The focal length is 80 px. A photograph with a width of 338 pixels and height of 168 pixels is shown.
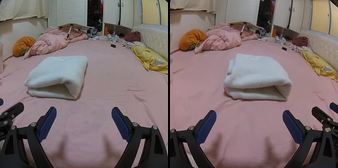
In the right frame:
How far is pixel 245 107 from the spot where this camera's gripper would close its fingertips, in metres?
0.090

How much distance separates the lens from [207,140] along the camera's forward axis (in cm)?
11.8

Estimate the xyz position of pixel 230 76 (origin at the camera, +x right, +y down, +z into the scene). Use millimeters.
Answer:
(-70, -24, 230)

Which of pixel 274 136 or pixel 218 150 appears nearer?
pixel 218 150

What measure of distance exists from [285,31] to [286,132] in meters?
2.070

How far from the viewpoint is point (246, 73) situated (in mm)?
244

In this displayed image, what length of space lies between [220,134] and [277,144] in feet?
0.446

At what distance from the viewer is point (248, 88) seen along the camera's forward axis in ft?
0.765

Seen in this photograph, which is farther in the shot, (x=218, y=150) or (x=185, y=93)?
(x=185, y=93)

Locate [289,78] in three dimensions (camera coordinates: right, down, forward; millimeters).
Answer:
(183, -30, 382)

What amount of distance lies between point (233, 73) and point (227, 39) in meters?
0.553

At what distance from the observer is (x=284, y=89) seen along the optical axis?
0.242m

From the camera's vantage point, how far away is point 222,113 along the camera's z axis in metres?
0.183

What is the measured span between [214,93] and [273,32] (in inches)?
68.98

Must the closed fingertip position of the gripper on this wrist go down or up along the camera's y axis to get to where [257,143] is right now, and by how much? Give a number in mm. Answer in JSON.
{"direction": "down", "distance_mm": 89}

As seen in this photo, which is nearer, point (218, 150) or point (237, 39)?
point (218, 150)

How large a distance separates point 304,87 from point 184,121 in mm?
487

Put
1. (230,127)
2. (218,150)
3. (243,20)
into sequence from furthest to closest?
(243,20), (230,127), (218,150)

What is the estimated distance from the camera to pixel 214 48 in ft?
1.885

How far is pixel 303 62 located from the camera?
2.318ft

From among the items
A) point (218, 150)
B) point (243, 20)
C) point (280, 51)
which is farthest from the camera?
point (243, 20)

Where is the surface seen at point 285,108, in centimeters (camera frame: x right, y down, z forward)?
(10.1, 7.7, 23.4)

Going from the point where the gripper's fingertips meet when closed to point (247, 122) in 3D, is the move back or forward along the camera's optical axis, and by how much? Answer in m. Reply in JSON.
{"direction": "forward", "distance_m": 0.052}

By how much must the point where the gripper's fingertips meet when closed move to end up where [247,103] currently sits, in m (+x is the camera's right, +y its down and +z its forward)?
(-0.012, 0.015, 0.098)

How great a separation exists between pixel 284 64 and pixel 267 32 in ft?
4.455

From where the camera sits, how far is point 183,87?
0.217 m

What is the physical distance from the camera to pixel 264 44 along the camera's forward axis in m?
1.021
